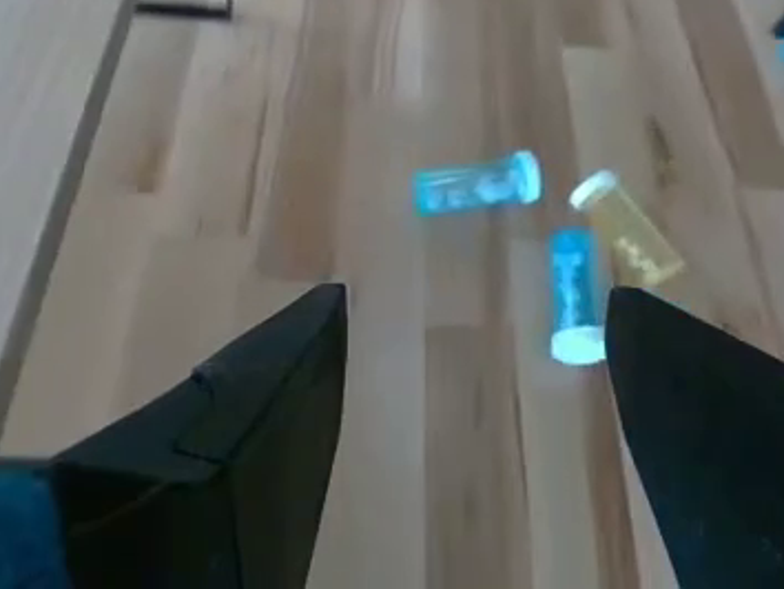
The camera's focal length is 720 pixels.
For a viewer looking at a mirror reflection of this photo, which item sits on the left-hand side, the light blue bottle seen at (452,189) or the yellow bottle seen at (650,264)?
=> the yellow bottle
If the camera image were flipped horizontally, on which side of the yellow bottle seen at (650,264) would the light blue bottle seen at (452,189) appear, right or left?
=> right
